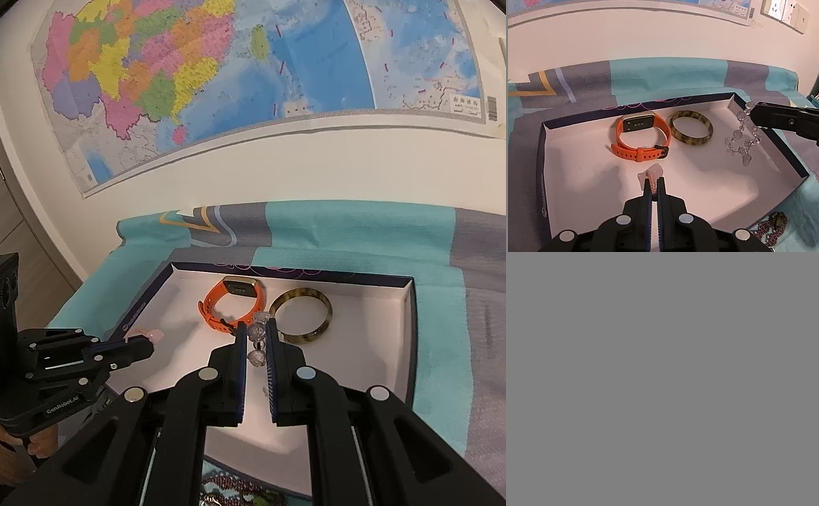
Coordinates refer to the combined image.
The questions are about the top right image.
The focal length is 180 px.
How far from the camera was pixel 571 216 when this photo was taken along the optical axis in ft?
0.46

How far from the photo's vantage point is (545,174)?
151 millimetres

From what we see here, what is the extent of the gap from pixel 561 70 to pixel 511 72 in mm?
99

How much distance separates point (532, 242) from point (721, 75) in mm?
435

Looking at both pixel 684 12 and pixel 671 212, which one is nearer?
pixel 671 212

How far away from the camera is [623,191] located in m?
0.17

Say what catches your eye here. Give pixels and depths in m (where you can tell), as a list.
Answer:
- rigid round bangle [691,130]
- watch [640,138]: 0.226 m
- tray [796,166]: 0.199 m
- pale pink translucent stone [655,170]

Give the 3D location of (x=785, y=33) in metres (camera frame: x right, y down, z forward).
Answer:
(0.362, -0.276, 0.397)

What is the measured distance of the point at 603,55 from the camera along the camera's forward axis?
286 millimetres

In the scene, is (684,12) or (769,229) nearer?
(769,229)

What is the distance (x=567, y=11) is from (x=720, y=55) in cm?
31.8

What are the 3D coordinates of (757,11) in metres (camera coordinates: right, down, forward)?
(0.224, -0.272, 0.324)

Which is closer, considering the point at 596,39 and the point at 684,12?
the point at 596,39

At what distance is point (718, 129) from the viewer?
0.26 metres

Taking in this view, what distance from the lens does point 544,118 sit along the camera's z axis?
225 mm

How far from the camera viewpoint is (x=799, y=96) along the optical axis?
17.48 inches

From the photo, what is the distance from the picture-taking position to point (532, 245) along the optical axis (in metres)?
0.11

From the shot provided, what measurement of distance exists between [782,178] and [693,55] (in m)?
0.28
